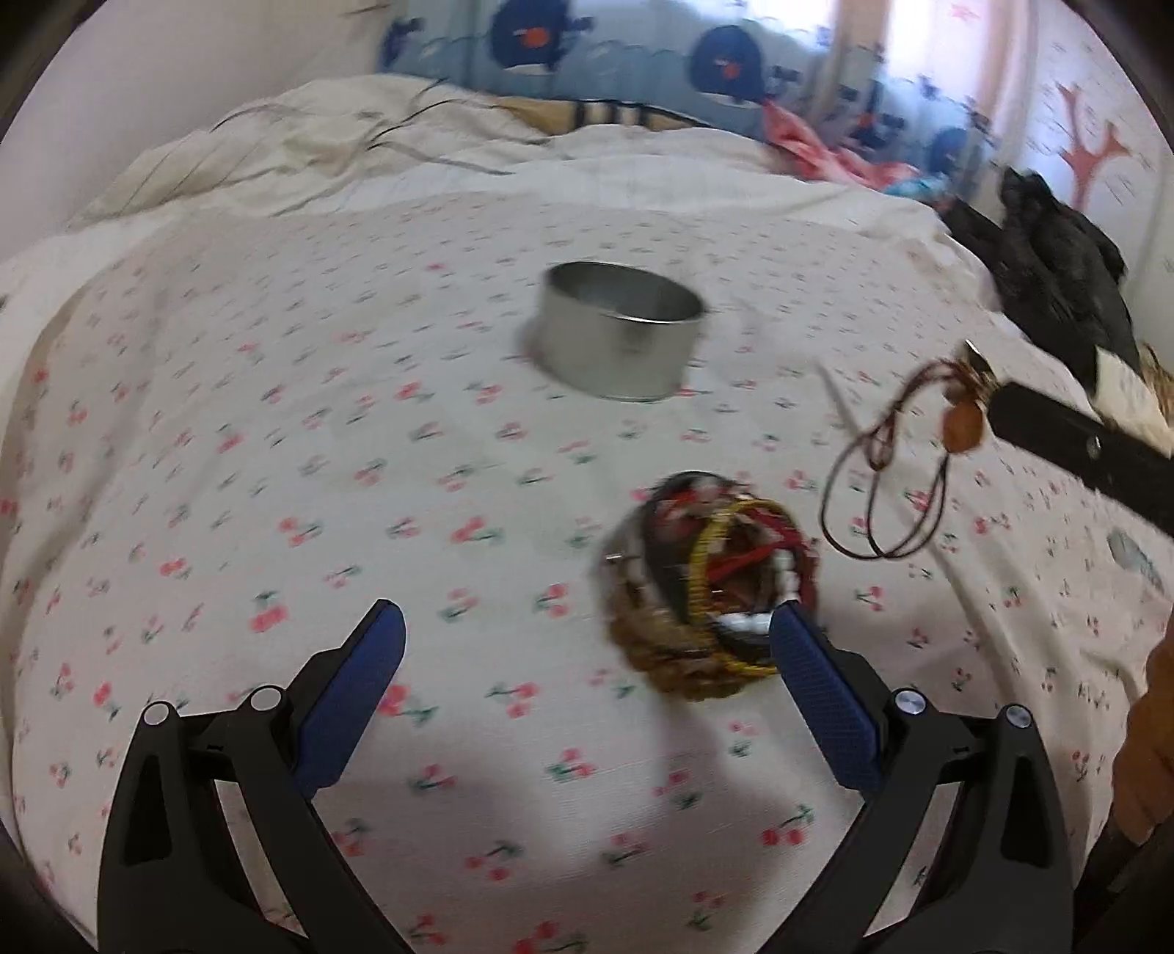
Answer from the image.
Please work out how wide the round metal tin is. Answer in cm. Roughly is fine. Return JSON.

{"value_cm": 9}

